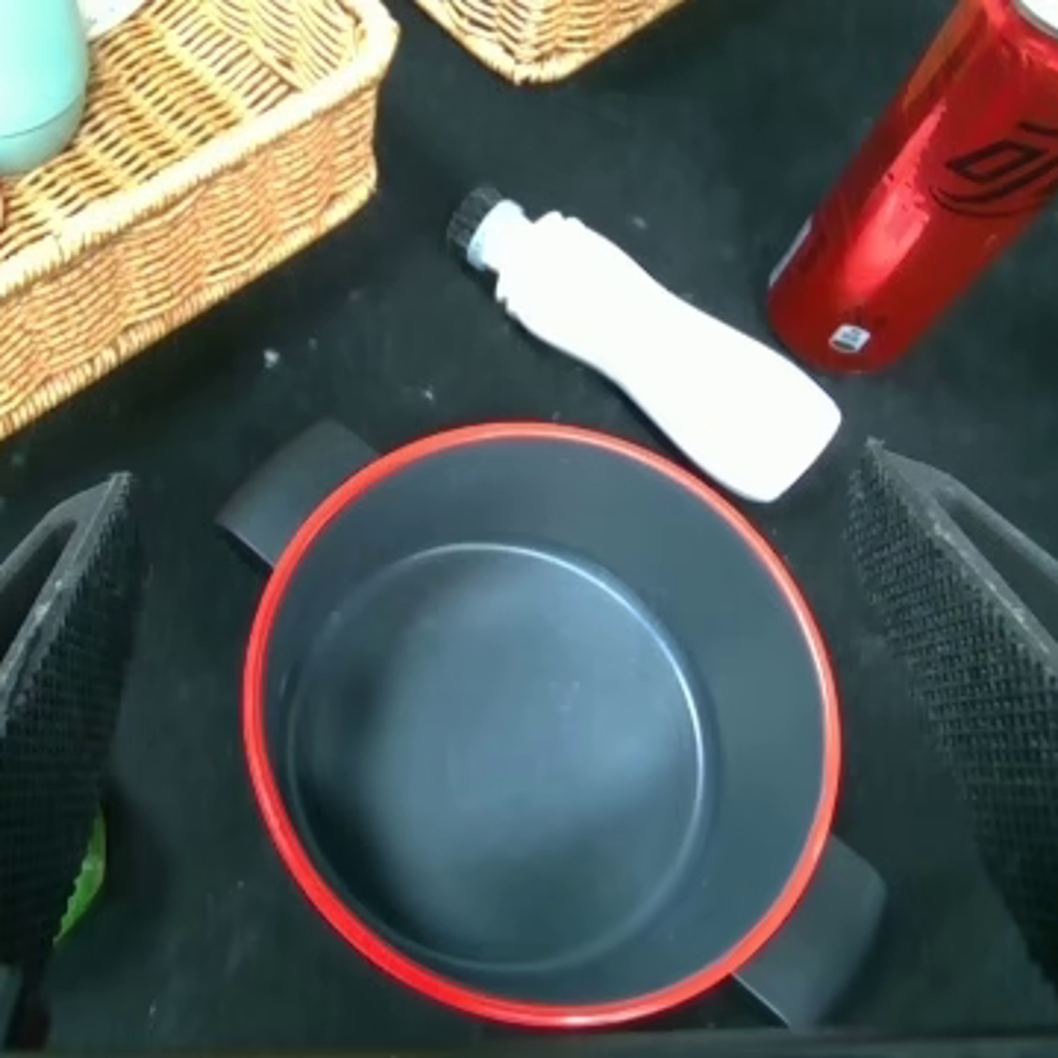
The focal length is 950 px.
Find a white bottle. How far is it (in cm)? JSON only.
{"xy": [742, 409], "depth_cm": 31.1}
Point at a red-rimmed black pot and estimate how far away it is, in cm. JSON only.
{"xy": [539, 689], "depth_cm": 29.8}
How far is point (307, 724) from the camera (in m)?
0.29
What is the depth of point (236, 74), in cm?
37.4
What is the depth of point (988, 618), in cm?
9.3
